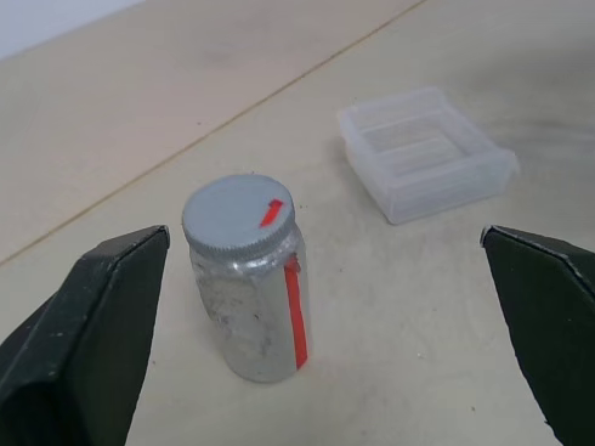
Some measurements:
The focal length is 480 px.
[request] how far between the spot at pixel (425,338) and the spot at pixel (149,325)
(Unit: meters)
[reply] Measured point to point, the spot at pixel (425,338) and the spot at pixel (149,325) are 0.199 metres apart.
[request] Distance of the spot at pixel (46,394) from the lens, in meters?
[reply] Along the camera's viewing axis, the spot at pixel (46,394) is 0.058 metres out.
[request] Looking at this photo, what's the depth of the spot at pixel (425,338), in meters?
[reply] Seen from the camera, the spot at pixel (425,338) lies at a depth of 0.259 metres.
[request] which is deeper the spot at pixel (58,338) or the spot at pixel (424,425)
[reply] In this photo, of the spot at pixel (58,338) and the spot at pixel (424,425), the more distant one is the spot at pixel (424,425).
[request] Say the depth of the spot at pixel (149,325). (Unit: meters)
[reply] The spot at pixel (149,325) is at a depth of 0.090 metres.
